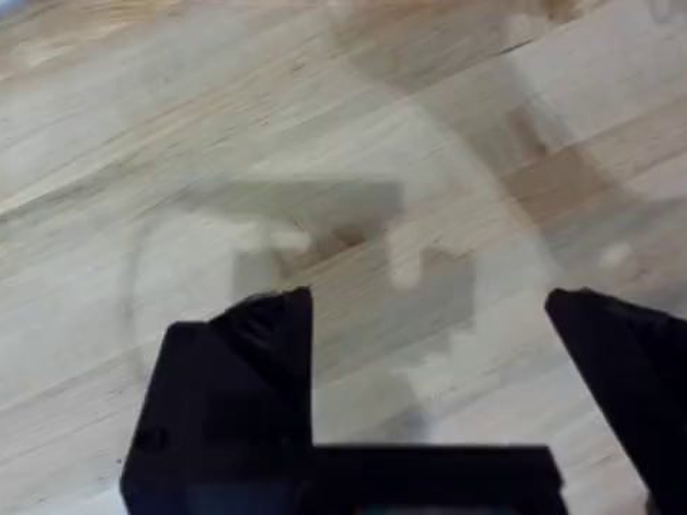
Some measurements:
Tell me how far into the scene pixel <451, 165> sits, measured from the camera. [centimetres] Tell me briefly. Pixel <451, 165> sits 42.5 cm from the camera.
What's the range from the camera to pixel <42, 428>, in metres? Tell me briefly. Pixel <42, 428> is at a depth of 0.394 m.
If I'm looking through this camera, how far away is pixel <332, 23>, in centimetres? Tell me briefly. Looking through the camera, pixel <332, 23> is about 41.3 cm away.
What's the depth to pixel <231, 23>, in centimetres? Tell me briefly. Looking through the camera, pixel <231, 23> is about 40.4 cm away.
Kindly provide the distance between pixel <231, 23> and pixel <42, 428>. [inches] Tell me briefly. The estimated distance from pixel <42, 428> to pixel <231, 23> is 13.8 in.
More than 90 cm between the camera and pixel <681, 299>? no
